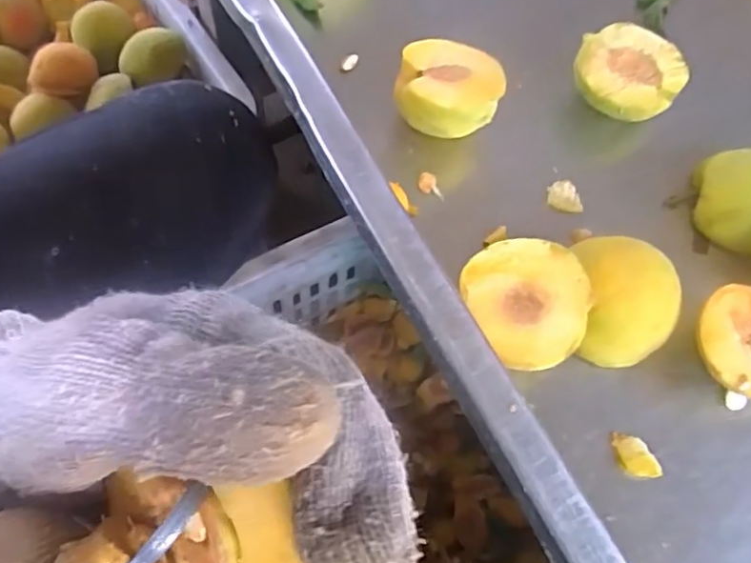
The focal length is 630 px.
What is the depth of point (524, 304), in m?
0.30
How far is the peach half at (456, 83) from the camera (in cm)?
36.3
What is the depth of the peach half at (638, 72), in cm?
37.3
